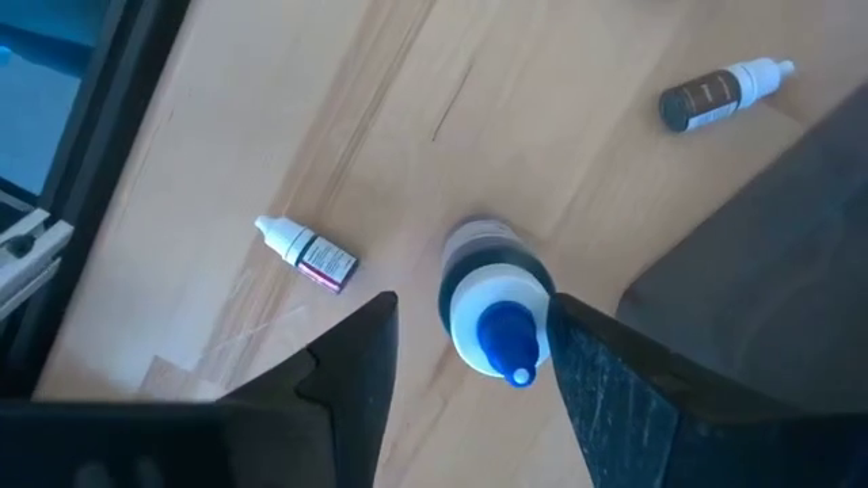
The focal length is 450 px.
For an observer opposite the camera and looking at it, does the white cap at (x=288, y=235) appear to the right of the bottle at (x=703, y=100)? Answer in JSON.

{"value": "yes"}

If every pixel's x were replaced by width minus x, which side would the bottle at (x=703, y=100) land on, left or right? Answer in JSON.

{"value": "left"}

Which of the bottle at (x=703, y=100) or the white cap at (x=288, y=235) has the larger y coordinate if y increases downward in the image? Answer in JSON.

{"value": "the white cap"}

